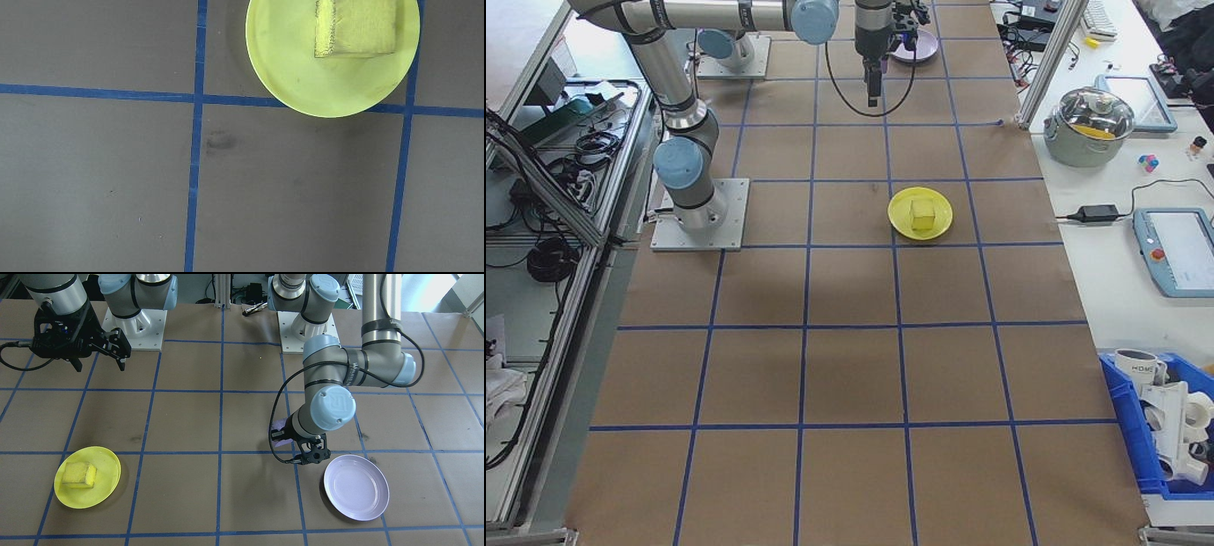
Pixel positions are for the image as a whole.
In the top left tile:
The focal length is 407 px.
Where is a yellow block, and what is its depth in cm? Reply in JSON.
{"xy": [358, 22], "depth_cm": 39.0}
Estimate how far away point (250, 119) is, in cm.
45.6
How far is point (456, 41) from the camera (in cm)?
45.1
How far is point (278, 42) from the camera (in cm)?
44.3
